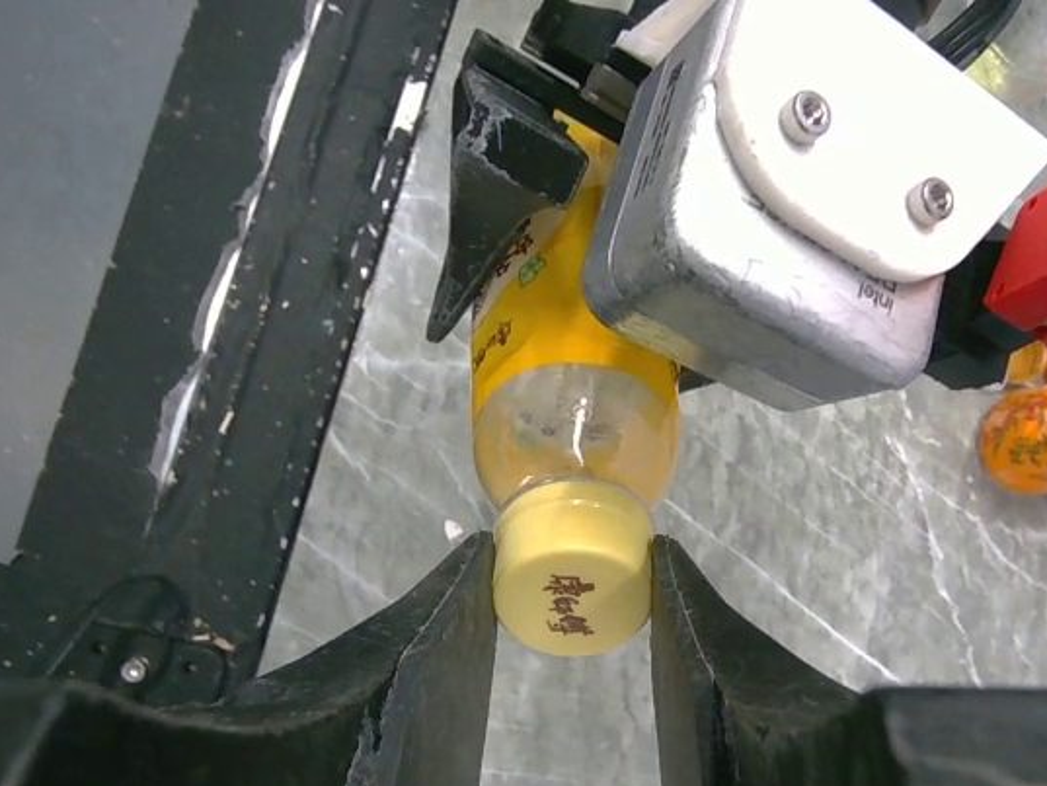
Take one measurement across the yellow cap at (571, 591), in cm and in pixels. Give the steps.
Real size ≈ 3.4 cm
Edges: (570, 654), (575, 481)
Size in the image = √((575 − 570)² + (654 − 481)²) = 173 px
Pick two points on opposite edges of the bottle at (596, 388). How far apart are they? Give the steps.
Real size ≈ 4.5 cm
Edges: (472, 394), (674, 385)
Size in the image = √((674 − 472)² + (394 − 385)²) = 202 px
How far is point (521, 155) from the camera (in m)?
0.130
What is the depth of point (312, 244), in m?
0.387
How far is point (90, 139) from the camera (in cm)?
36.8
